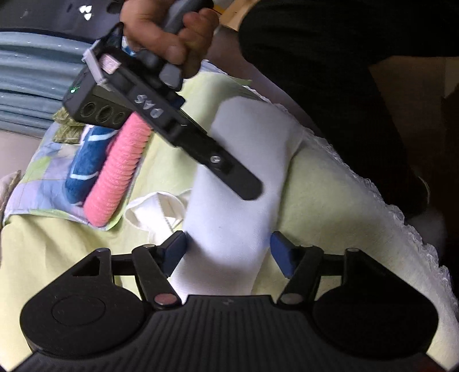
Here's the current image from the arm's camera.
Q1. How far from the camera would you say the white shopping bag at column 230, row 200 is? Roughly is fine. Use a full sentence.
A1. Measured from the camera, the white shopping bag at column 230, row 200 is 16 cm away.

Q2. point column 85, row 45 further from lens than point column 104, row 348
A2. yes

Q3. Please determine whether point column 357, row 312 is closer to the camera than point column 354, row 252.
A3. yes

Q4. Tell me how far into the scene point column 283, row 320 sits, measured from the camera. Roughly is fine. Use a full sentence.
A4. From the lens, point column 283, row 320 is about 5 cm away.

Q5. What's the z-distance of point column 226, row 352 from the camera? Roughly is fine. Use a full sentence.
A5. The range from the camera to point column 226, row 352 is 4 cm.

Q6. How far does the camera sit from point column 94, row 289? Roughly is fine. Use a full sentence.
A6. By my estimate, point column 94, row 289 is 6 cm from the camera.

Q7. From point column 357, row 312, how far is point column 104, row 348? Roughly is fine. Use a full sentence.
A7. The distance of point column 357, row 312 from point column 104, row 348 is about 7 cm.

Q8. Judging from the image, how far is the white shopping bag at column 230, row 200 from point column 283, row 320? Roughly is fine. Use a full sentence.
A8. The actual distance between the white shopping bag at column 230, row 200 and point column 283, row 320 is close to 11 cm.

